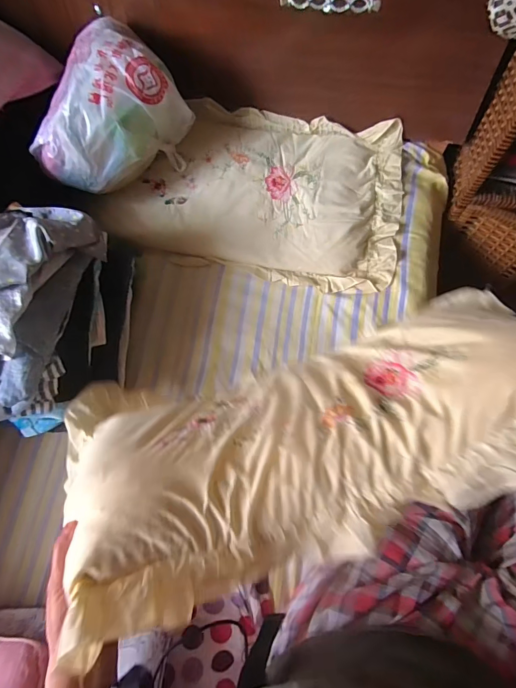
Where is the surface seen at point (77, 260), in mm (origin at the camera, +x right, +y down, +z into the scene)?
(-292, -135, 594)

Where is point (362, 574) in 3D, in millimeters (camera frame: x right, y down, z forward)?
(144, 317, 494)

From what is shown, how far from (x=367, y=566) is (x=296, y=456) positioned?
24.3 centimetres

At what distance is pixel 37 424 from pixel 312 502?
478 millimetres

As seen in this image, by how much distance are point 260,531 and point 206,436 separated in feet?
0.401

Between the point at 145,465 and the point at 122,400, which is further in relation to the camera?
the point at 122,400

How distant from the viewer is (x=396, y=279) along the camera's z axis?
27.89 inches

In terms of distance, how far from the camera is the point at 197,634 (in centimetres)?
53.3

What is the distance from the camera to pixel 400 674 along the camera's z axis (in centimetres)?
41.5

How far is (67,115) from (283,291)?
1.512ft

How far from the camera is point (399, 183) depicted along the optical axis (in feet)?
2.460

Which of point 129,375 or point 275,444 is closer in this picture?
point 275,444

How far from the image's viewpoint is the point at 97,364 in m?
0.624

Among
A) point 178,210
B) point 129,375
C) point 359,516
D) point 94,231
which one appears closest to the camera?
point 359,516

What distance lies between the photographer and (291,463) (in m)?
0.384

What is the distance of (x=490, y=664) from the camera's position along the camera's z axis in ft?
1.499

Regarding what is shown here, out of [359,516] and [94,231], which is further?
[94,231]

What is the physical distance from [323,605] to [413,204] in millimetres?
722

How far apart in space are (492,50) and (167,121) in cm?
57.6

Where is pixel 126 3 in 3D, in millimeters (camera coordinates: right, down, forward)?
(-243, -627, 679)

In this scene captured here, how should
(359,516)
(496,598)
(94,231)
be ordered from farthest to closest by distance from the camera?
(94,231) → (496,598) → (359,516)

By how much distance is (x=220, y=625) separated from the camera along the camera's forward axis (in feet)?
1.774

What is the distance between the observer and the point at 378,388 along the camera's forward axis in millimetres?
449
